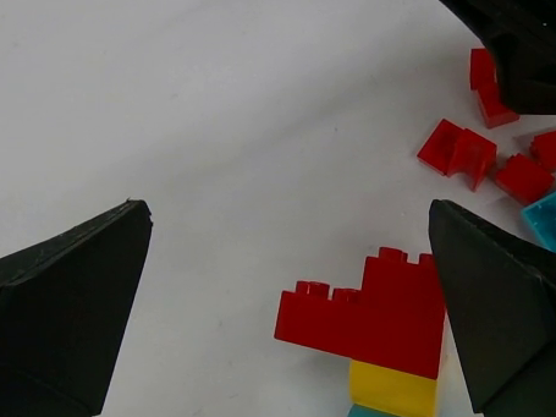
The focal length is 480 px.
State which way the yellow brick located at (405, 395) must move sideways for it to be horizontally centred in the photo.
Left.

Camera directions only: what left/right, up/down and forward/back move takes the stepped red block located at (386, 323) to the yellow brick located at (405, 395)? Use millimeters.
6 mm to the right, 25 mm down, 4 mm back.

